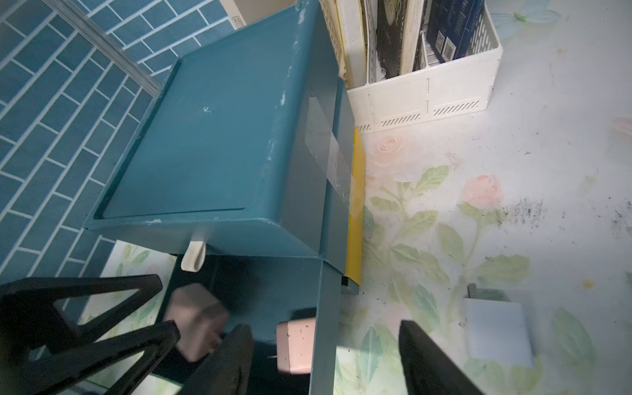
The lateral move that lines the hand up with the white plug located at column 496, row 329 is 172 millimetres to the right.
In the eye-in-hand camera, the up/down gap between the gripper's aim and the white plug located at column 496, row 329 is 110 millimetres down.
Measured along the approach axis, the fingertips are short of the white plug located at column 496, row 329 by 80 millimetres.
